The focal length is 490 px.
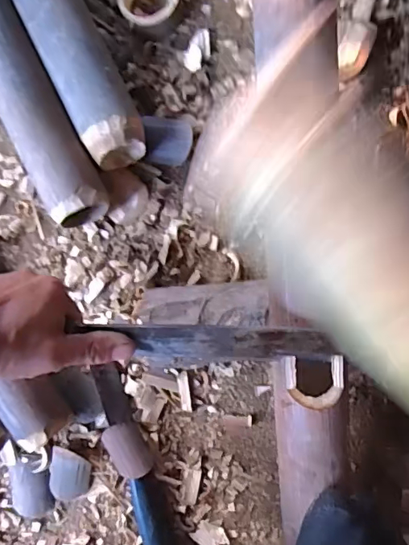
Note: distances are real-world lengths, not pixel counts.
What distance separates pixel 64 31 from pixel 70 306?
0.238 metres

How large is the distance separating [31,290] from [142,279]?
143 millimetres

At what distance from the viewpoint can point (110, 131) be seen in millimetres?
428

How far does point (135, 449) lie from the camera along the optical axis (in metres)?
0.464

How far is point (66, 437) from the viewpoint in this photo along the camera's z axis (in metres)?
0.488

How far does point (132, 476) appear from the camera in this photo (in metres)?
0.465

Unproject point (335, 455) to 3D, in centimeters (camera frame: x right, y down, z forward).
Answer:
(10.4, 14.6, 37.9)

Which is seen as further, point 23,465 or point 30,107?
point 23,465

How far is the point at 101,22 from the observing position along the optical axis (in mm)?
496

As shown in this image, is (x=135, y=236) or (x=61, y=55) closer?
(x=61, y=55)

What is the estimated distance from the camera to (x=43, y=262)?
486 millimetres

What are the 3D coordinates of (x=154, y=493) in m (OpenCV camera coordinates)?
(-0.049, 0.219, 0.472)

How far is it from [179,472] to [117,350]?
190mm

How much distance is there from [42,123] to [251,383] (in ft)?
0.987

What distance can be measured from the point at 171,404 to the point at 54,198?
221 millimetres

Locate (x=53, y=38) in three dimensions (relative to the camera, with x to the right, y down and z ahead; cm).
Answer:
(-12.7, -19.7, 44.0)

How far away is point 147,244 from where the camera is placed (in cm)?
48.4

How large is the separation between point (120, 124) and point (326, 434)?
1.006ft

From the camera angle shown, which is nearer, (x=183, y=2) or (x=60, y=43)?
(x=60, y=43)

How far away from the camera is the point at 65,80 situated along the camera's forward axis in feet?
1.441

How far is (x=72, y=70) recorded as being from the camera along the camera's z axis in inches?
17.10
